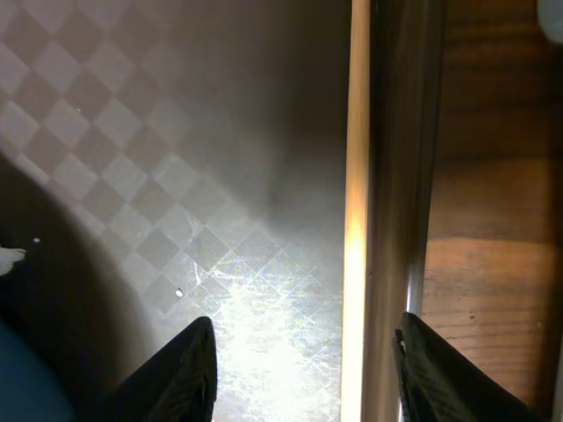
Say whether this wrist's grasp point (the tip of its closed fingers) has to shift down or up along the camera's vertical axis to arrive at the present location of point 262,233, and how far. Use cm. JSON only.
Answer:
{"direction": "up", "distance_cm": 2.7}

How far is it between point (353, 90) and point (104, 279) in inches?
4.34

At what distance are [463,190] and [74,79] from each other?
0.131m

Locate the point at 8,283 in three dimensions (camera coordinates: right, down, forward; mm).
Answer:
(-102, 27, 146)

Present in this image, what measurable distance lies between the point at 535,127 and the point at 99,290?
16.0 centimetres

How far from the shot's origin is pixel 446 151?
0.389ft

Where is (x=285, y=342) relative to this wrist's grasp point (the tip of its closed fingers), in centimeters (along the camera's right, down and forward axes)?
(-0.3, 1.5, 4.7)

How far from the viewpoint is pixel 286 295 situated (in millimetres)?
137

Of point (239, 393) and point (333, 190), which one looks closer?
point (333, 190)

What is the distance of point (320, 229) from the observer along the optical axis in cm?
13.0

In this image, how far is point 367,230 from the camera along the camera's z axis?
127mm

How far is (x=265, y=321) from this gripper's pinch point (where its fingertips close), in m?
0.047

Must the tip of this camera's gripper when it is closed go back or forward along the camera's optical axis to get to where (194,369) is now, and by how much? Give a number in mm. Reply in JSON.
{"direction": "back", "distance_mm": 17}

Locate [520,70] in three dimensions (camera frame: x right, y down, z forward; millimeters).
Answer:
(72, -42, 110)

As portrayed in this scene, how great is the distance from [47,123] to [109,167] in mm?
24

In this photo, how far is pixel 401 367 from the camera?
0.088 meters

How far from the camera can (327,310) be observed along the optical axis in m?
0.137

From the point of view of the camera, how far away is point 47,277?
14.5 cm

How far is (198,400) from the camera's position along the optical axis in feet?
0.274

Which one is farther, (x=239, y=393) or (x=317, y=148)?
(x=239, y=393)

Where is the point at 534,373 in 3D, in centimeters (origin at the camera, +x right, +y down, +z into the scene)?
(9.4, 6.0, 13.6)

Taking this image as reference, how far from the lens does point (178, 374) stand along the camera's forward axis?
6.9 centimetres

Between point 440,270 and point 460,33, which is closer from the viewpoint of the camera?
point 460,33

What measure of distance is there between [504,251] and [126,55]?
139 mm

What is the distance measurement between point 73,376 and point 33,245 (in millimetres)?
56
